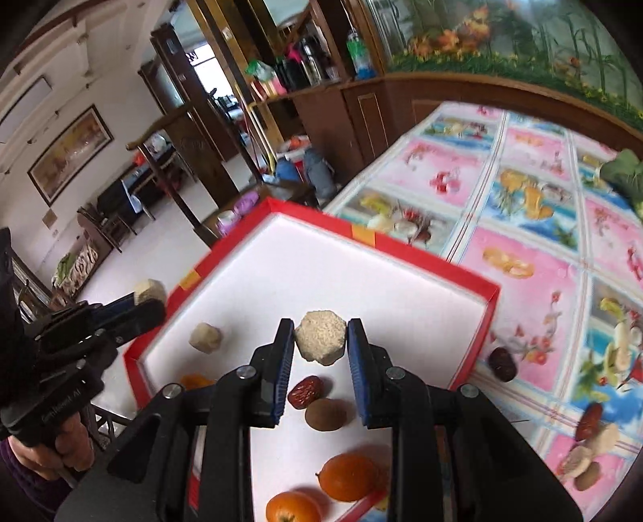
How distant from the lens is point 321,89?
1145 mm

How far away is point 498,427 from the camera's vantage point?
0.05 m

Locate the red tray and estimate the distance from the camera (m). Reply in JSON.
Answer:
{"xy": [434, 263], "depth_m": 0.174}

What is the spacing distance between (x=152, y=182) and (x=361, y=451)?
398.3 centimetres

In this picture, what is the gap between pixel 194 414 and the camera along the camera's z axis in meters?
0.06

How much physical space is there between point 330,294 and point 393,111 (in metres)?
1.35

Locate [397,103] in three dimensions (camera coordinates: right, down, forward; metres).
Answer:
(0.426, -0.876, 1.091)

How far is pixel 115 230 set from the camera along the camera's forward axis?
275.7cm

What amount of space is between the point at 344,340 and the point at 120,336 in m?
0.13

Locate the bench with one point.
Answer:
(535, 289)

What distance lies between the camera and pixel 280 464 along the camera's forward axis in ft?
0.42

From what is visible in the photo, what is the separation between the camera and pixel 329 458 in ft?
0.41

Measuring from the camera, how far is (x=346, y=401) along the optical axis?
0.487ft

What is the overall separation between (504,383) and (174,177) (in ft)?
13.69

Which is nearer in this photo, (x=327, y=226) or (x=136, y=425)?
(x=136, y=425)

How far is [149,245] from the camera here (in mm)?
2402

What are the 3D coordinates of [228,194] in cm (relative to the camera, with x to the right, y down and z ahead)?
(-40.2, -31.3, 101.8)

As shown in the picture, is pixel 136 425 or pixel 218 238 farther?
pixel 218 238

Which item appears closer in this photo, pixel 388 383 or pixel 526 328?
pixel 388 383
